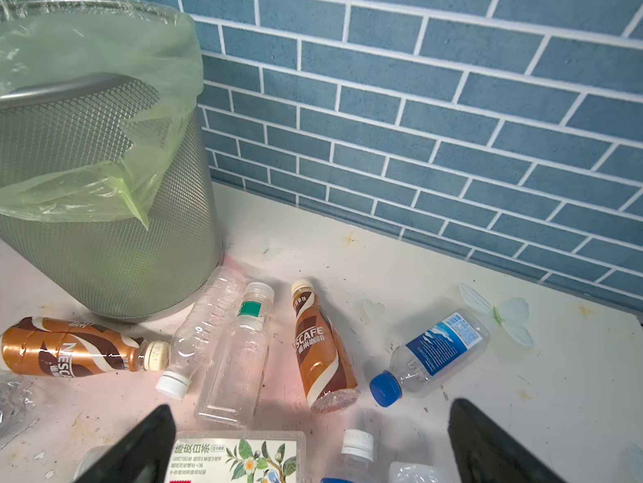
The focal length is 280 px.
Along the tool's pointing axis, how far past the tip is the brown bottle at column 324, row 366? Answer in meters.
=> 0.158 meters
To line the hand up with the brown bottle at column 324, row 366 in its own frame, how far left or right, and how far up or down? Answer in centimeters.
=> 2.1 centimeters to the right; 14.7 centimeters down
